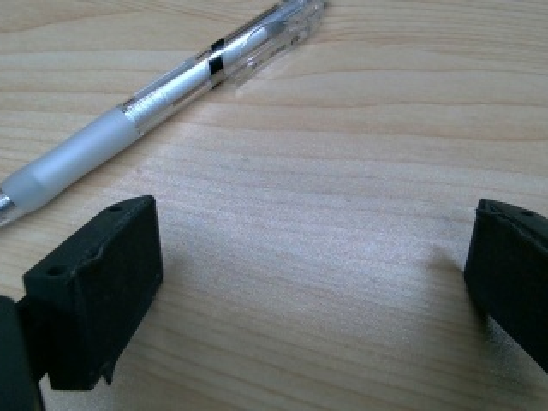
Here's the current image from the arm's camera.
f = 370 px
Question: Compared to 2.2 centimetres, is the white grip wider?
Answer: No.

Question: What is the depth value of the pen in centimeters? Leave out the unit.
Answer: 12.8

